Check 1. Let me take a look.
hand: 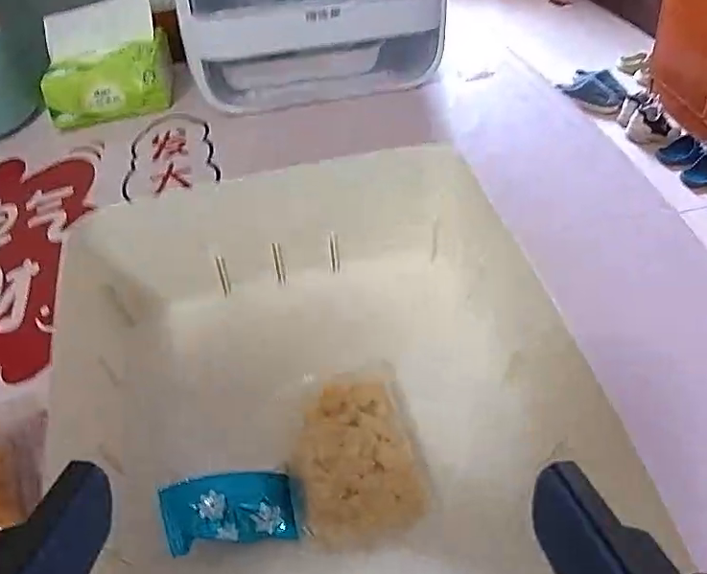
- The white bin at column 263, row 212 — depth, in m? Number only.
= 0.351
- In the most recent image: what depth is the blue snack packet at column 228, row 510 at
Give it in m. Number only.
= 0.261
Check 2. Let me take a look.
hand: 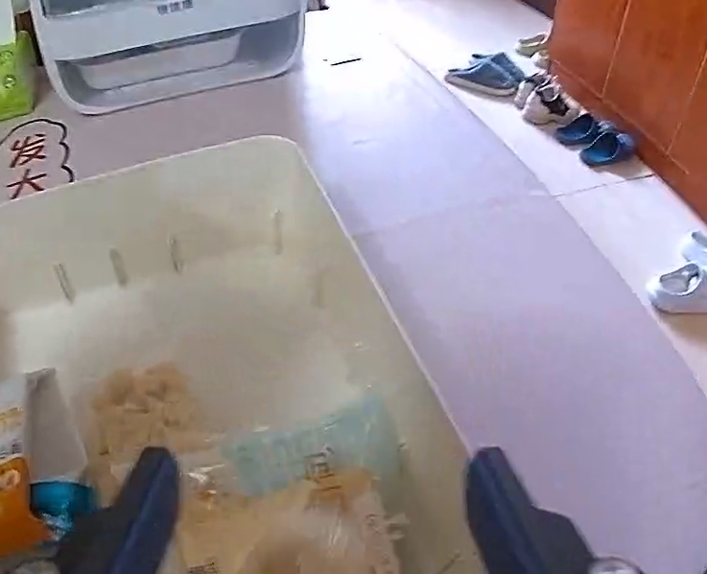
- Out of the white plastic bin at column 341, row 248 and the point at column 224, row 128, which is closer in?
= white plastic bin at column 341, row 248
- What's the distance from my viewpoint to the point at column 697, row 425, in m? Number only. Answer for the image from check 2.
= 0.317
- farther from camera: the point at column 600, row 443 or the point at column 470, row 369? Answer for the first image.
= point at column 470, row 369
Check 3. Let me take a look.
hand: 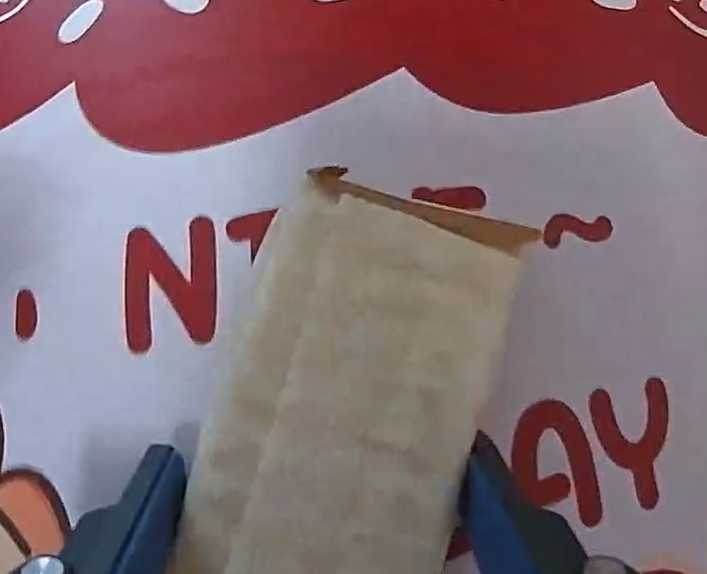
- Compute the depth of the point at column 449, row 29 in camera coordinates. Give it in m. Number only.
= 0.161
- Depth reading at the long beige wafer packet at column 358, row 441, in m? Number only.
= 0.111
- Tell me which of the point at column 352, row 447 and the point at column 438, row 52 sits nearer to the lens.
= point at column 352, row 447
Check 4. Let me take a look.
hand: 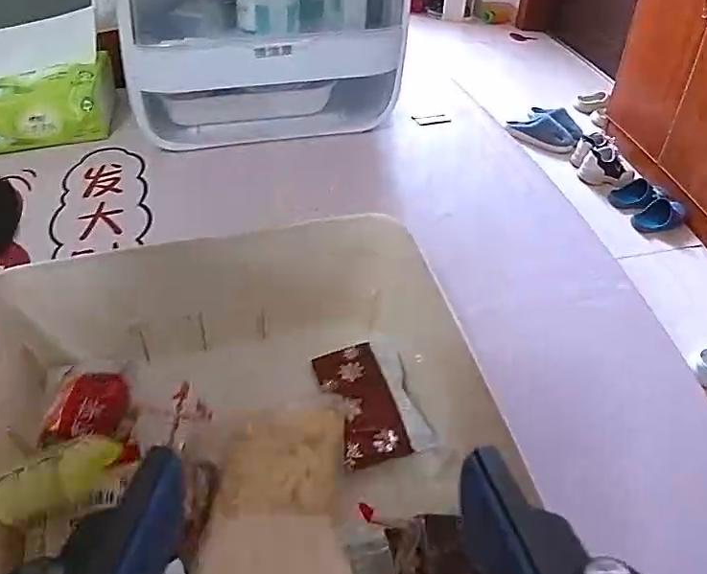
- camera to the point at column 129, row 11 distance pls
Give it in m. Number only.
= 0.402
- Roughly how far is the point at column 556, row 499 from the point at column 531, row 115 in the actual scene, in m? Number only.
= 2.032
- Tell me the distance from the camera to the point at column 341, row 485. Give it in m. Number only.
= 0.285
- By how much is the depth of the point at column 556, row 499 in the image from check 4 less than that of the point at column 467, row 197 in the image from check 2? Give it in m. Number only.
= 0.137
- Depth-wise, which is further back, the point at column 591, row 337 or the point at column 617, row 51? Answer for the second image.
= point at column 617, row 51
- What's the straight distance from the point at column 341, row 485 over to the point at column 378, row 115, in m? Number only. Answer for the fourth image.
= 0.371
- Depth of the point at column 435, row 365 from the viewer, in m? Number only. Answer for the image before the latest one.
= 0.118
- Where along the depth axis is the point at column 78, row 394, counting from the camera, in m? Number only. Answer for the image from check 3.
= 0.123
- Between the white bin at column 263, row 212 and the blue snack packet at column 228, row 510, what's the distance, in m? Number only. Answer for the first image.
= 0.177
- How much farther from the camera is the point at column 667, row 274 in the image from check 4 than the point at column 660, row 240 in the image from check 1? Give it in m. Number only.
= 1.150
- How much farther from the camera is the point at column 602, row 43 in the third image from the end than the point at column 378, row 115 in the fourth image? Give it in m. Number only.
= 1.219
